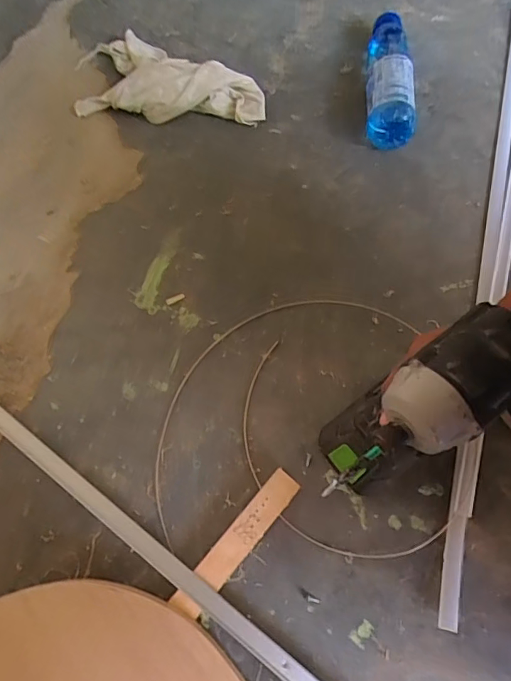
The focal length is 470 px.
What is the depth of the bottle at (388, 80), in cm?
64.3
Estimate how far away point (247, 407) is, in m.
0.50
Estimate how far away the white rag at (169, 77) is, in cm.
64.8
